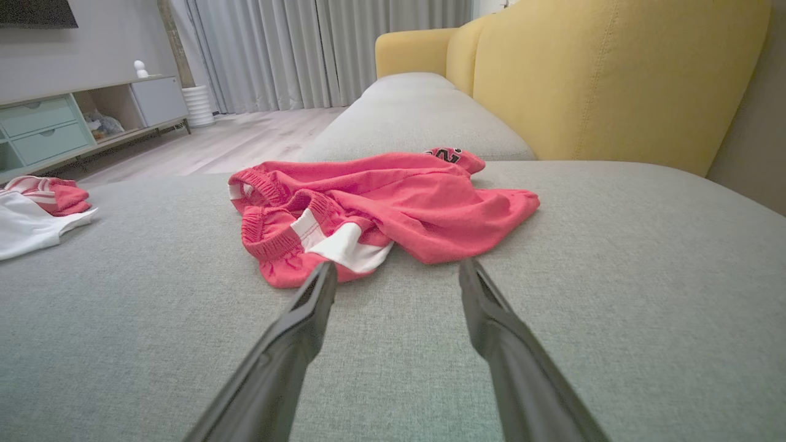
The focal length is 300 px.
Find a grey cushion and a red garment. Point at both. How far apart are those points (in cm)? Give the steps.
Grey cushion: at (637, 272), depth ≈ 24.0 cm
Red garment: at (328, 210), depth ≈ 25.9 cm
Offset across the image ≈ 25.7 cm
Depth offset = 25.9 - 24.0 = 1.9 cm
Total distance = sqrt(offset across the image^2 + depth offset^2) = sqrt(25.7^2 + 1.9^2) = 25.8 cm
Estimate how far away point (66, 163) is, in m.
2.020
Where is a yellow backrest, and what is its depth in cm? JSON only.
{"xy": [612, 77], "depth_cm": 52.2}
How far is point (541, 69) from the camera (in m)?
0.705
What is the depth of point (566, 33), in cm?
59.3
